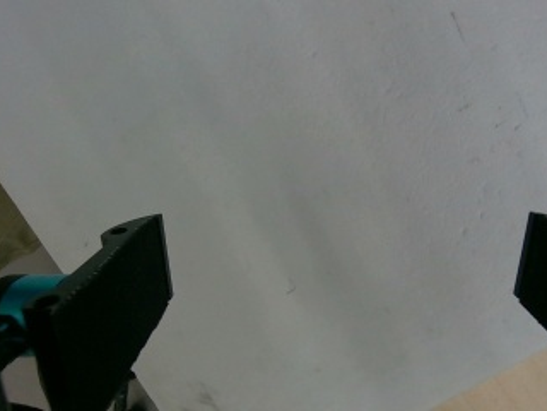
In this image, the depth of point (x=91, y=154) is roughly 19 centimetres.
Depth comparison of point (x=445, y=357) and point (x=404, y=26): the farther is point (x=445, y=357).
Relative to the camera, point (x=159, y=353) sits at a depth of 21 centimetres.
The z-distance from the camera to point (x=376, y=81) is 18 centimetres.
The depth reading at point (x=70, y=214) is 20 centimetres.
